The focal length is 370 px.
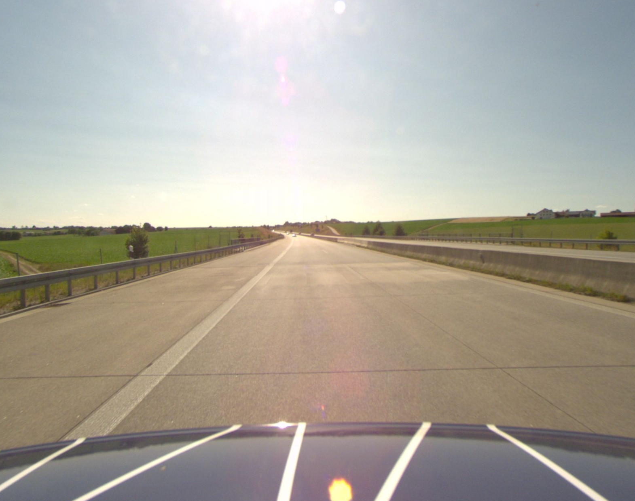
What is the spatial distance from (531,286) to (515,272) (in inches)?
51.4

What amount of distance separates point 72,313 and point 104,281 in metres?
5.67

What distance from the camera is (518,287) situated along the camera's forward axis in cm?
1057

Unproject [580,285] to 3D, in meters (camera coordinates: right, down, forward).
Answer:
(6.32, 0.84, 9.19)

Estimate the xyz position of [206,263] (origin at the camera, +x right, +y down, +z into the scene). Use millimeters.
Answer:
(-7227, 804, 23622)

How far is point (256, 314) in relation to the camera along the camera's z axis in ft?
25.7

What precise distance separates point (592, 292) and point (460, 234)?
4296 cm

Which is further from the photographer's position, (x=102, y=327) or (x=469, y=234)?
(x=469, y=234)

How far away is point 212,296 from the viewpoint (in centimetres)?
1029

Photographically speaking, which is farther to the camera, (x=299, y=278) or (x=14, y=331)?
(x=299, y=278)

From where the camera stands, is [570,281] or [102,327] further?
[570,281]

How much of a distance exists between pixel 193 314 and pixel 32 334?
9.38ft

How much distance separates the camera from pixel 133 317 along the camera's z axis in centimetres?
779

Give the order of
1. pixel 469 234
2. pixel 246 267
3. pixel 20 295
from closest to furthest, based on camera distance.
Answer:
1. pixel 20 295
2. pixel 246 267
3. pixel 469 234

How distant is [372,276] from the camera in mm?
13784

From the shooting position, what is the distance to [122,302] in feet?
32.0

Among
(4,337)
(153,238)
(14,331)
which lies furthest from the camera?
(153,238)

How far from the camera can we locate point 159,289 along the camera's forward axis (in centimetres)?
1202

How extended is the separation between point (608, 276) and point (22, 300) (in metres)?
14.6

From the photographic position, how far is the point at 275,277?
14396 mm

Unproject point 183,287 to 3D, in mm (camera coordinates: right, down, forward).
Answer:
(-4544, 1247, 12223)

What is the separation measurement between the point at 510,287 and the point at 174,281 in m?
11.4

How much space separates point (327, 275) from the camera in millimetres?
14504
